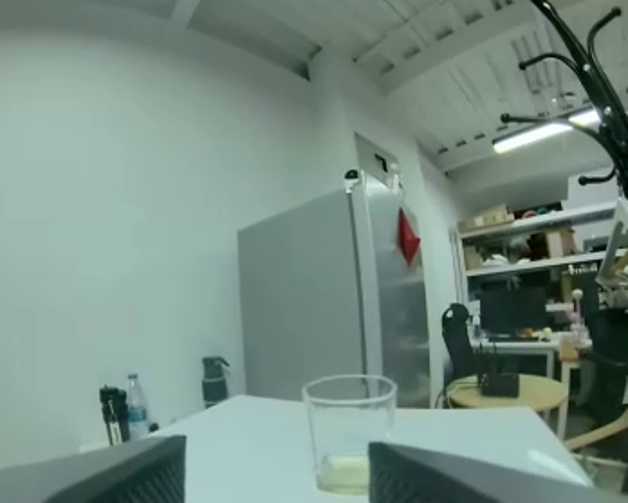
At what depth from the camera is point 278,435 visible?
26.2 centimetres

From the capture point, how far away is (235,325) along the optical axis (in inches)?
40.68

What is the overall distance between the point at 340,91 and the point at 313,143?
0.38 meters

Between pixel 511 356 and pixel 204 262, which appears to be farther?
pixel 511 356

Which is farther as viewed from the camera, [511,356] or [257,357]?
[511,356]

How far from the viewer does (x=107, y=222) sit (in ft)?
2.60

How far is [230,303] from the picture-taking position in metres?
1.04

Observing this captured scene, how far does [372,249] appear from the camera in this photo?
2.267 ft

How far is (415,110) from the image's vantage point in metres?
2.57

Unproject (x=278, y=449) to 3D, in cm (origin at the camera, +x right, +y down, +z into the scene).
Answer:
(-3.2, 20.0, 22.8)

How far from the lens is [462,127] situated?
111.64 inches

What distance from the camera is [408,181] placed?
198.4cm

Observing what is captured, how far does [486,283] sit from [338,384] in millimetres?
3415

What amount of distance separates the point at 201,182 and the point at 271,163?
1.382ft

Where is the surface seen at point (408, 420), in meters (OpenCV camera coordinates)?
(0.119, 0.196, 0.280)

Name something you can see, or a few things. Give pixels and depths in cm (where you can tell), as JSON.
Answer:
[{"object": "clear cup", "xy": [350, 431]}, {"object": "white microwave", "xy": [462, 442], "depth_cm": 21.4}]

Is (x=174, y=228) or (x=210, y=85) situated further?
(x=210, y=85)

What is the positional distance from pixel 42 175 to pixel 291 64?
1.69 metres
